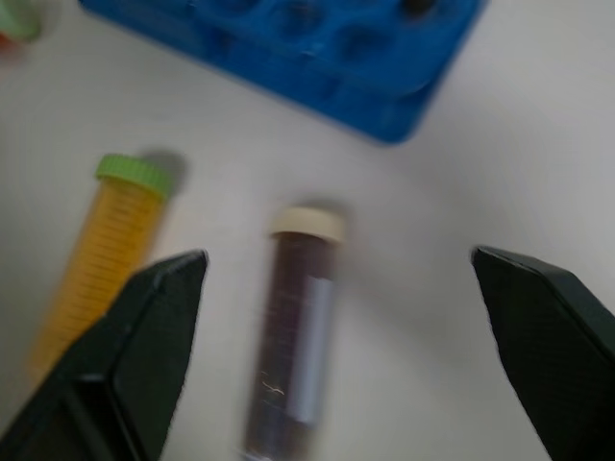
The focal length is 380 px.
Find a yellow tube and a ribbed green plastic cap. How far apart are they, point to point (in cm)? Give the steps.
Yellow tube: pixel (120, 226), depth ≈ 18.7 cm
Ribbed green plastic cap: pixel (133, 170), depth ≈ 18.7 cm
Gap in the image plane ≈ 2.8 cm
Depth gap = 18.7 − 18.7 = 0.0 cm
Total distance = √(gap in the image plane² + depth gap²) = √(2.8² + 0.0²) = 2.8 cm
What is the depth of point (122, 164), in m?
0.186
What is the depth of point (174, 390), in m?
0.075
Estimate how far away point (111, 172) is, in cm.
18.6
